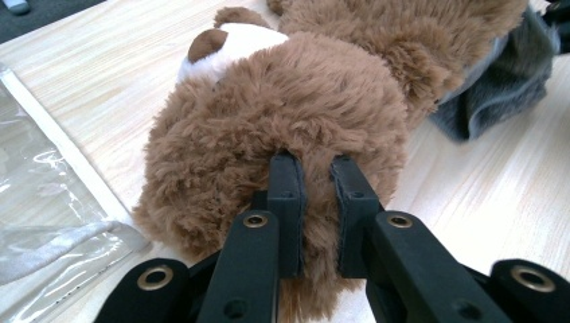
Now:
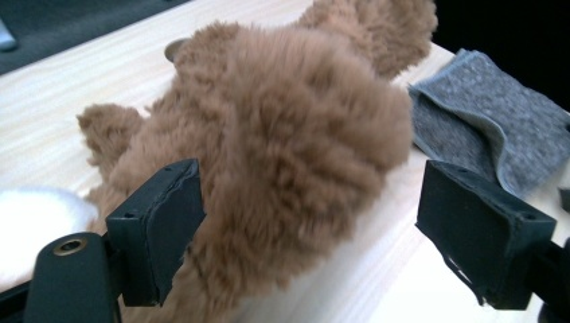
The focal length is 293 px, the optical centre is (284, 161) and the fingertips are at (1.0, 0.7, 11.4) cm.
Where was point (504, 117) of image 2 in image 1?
out of view
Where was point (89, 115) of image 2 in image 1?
[224, 15]
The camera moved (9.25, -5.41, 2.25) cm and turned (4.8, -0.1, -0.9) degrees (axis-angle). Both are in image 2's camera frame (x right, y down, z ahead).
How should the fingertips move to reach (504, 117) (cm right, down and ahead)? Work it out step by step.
Match in image 1: out of view, so can't triangulate
Depth by eye ~ 27.5 cm
Right of the camera ~ 20.9 cm
Down from the camera ~ -4.2 cm
From the fingertips = (right, down, depth) - fingertips = (20.9, -4.2, 27.5) - (1.0, 0.7, 11.4) = (19.9, -4.9, 16.1) cm
Between the fingers? no
